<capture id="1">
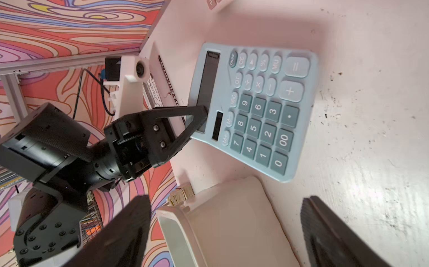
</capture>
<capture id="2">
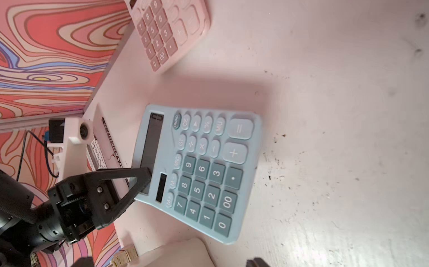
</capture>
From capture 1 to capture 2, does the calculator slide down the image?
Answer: yes
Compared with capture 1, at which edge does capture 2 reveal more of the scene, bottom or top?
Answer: top
